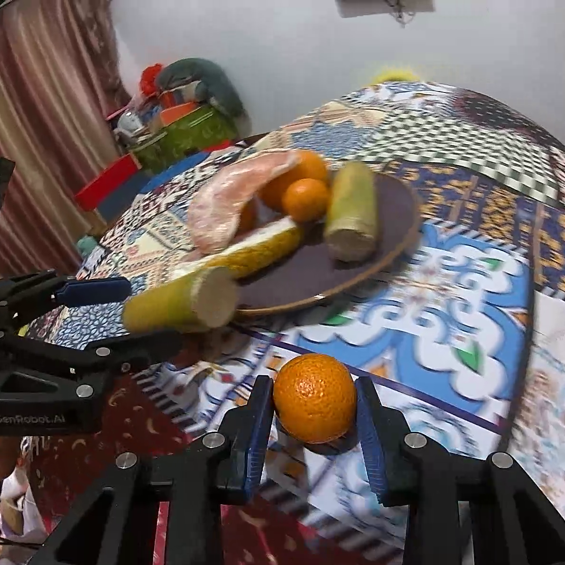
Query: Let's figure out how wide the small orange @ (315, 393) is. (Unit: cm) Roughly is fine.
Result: 3cm.
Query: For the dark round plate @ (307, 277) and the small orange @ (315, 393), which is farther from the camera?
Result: The dark round plate.
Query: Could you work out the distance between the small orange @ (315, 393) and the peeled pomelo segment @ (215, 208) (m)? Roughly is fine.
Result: 0.16m.
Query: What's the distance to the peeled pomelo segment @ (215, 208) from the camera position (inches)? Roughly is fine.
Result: 8in.
